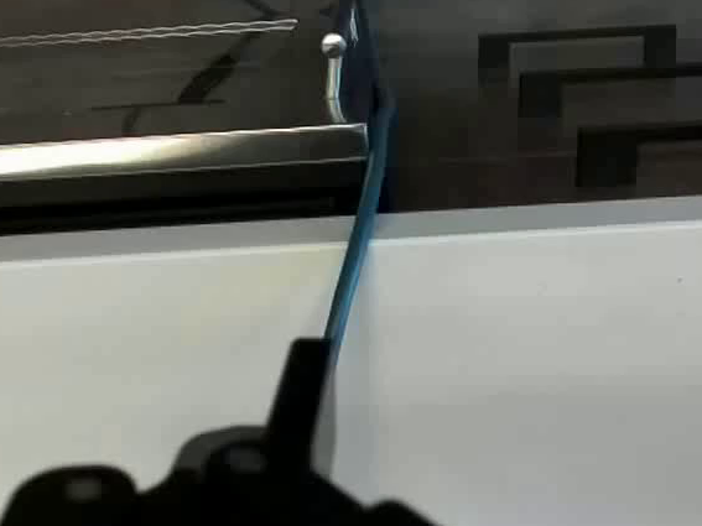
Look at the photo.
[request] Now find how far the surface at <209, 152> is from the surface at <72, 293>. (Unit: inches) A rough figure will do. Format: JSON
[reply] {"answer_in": 4}
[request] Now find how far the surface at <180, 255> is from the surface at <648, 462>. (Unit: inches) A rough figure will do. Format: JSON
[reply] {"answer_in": 10}
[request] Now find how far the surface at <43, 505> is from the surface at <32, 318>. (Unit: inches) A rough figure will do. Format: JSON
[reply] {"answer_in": 13}
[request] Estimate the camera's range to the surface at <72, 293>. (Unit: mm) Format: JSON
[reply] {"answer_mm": 425}
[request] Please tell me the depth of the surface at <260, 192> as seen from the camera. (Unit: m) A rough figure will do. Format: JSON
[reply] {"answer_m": 0.45}
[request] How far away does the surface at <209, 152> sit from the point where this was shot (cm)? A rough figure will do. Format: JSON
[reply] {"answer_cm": 45}
